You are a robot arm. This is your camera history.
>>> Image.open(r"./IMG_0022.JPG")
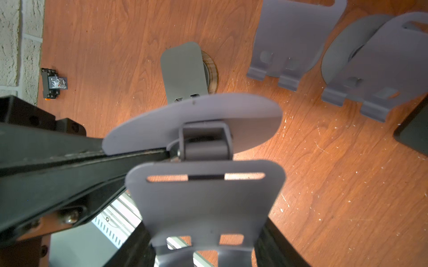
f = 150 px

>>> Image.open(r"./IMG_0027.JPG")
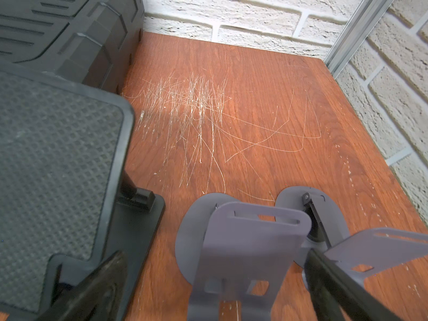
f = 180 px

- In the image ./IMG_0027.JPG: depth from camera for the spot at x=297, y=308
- About 0.165 m.
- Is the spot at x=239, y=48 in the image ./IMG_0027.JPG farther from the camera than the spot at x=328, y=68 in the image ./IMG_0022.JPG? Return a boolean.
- True
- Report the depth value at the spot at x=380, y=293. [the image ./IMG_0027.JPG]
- About 0.179 m.
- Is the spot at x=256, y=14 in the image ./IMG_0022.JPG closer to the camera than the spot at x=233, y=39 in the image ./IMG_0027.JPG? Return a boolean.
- True
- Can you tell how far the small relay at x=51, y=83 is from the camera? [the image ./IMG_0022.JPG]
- About 0.364 m.
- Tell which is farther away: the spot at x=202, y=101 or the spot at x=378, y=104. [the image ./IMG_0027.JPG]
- The spot at x=378, y=104.
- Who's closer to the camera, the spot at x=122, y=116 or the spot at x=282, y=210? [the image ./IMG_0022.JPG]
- The spot at x=282, y=210.
